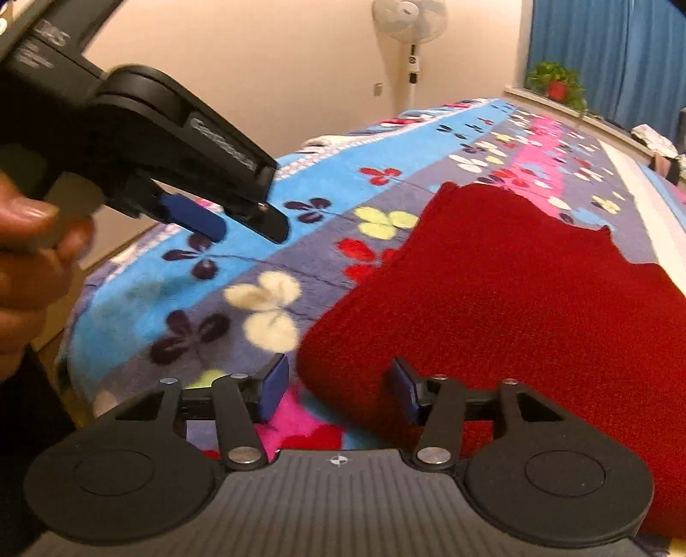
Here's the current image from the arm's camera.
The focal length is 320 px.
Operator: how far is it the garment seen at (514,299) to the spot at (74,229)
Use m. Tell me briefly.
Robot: The distance is about 0.25 meters.
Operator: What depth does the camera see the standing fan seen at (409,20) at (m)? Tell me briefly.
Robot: I'd estimate 1.31 meters.
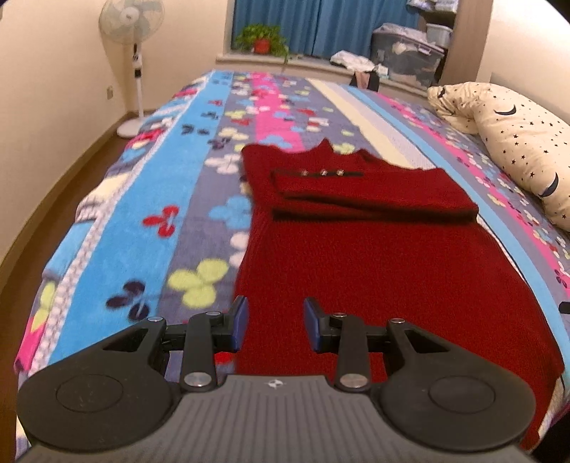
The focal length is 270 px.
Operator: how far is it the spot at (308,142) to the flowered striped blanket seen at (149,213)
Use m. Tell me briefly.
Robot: The distance is about 0.42 meters.
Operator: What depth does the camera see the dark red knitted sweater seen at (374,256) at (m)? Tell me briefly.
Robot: I'd estimate 0.33 meters.
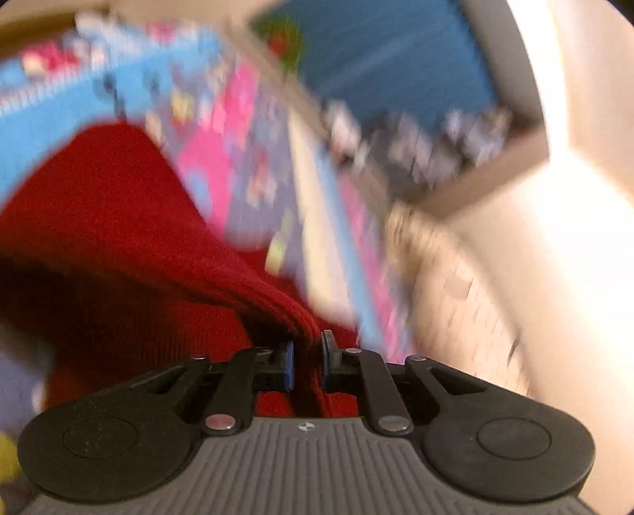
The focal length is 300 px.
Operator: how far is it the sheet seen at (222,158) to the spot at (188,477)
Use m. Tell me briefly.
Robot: The distance is about 0.55 meters.
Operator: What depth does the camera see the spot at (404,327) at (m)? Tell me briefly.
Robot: I'd estimate 1.15 meters.
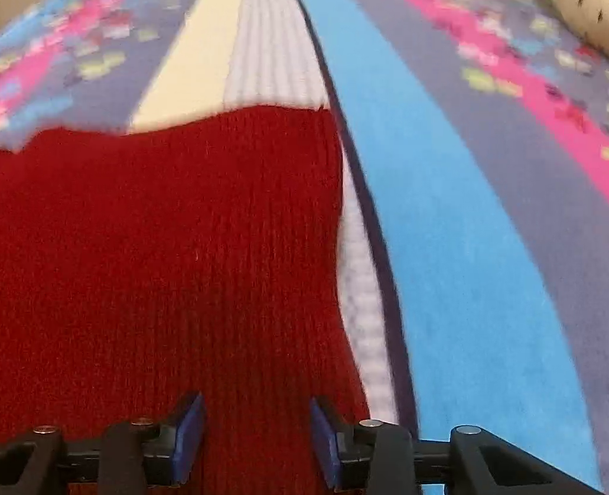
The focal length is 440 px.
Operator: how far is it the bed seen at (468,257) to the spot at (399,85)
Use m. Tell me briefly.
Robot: The distance is about 0.27 meters.
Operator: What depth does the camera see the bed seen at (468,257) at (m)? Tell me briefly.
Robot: I'd estimate 0.27 meters.
